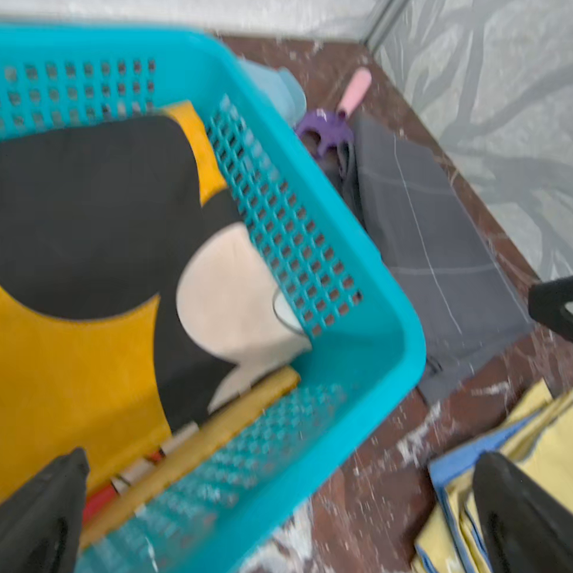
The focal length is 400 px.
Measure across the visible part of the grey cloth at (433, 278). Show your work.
Real size ≈ 25.1 cm
Edges: (355, 136), (481, 366)
Size in the image = √((481 − 355)² + (366 − 136)²) = 262 px
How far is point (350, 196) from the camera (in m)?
0.422
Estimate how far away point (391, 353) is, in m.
0.225
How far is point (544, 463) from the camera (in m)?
0.347
